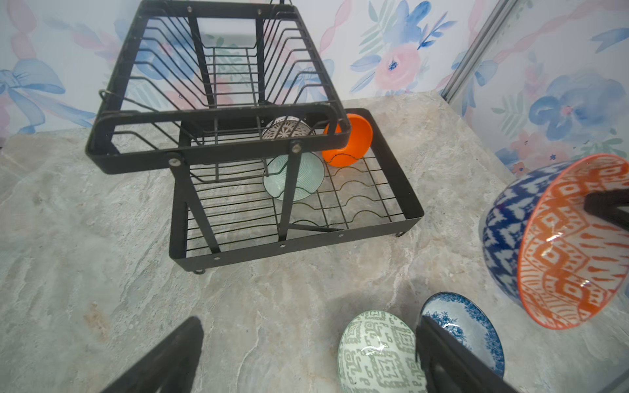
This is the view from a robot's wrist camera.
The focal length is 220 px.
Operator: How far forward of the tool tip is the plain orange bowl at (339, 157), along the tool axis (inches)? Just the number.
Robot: 16.5
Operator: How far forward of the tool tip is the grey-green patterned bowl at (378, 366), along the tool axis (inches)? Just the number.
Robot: 4.8
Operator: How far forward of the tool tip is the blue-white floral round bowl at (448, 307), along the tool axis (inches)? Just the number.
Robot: 7.0
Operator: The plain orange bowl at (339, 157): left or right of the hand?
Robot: right
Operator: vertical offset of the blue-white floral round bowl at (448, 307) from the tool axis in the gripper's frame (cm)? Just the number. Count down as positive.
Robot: 21.0
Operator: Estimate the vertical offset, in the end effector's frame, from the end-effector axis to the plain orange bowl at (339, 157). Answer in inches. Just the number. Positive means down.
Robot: 2.0
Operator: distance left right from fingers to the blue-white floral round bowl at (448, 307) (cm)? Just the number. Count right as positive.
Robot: 22.4
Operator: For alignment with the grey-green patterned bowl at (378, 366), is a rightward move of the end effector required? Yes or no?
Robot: Yes
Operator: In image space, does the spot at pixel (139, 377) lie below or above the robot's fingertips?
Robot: Below
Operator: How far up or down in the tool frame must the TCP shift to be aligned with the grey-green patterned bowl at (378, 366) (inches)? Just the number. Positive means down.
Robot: 10.0
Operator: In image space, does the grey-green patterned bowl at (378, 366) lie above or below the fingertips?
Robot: Below
